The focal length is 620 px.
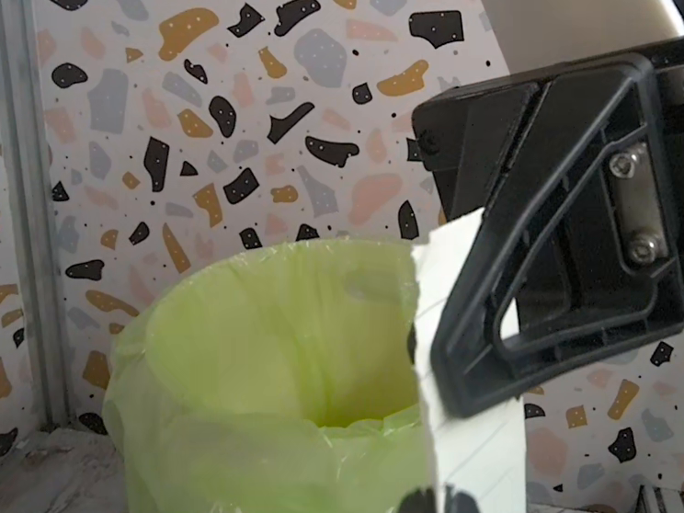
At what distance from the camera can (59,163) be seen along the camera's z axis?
76.1 centimetres

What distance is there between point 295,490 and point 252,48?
0.465 meters

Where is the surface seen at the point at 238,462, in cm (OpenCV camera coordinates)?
(-4.8, 9.4, 33.6)

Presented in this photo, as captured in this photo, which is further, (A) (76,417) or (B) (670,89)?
(A) (76,417)

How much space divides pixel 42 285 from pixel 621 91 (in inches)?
30.83

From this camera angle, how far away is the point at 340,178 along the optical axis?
0.692m

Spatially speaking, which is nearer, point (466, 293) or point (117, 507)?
point (466, 293)

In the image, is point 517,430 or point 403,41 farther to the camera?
point 403,41

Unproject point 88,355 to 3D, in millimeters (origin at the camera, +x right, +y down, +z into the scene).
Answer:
(-300, 107, 843)

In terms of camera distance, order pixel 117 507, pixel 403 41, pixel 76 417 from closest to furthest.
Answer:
pixel 403 41, pixel 117 507, pixel 76 417

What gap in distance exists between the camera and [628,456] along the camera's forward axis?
2.339 feet

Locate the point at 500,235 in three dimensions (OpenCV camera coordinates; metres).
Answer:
(0.032, -0.004, 0.121)

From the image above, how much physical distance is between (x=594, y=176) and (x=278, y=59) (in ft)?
1.881

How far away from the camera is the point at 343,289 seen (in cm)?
57.7

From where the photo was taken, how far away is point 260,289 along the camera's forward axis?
55.3 cm

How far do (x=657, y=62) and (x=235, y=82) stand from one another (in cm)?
58.8

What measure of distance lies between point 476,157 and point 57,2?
68.0cm

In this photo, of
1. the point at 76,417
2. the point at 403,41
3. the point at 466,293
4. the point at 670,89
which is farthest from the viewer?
the point at 76,417

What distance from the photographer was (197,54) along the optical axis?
68.1cm

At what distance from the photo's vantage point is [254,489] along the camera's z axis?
33.7 centimetres

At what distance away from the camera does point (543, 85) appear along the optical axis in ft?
0.484

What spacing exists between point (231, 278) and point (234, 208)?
215mm

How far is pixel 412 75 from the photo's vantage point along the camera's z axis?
0.636 metres
